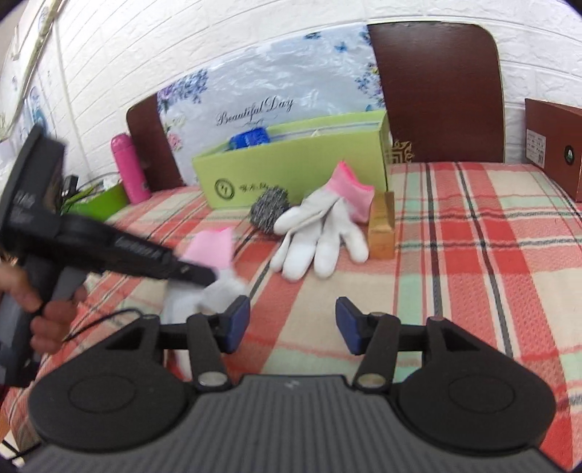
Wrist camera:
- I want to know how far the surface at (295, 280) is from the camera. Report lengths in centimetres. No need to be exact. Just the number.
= 23
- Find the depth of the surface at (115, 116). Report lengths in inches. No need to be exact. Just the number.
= 24
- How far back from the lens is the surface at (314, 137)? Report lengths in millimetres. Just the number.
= 292
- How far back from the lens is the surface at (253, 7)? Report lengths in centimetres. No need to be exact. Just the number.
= 36
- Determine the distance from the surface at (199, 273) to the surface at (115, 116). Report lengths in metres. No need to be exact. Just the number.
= 0.73
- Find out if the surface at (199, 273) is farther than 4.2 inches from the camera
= yes
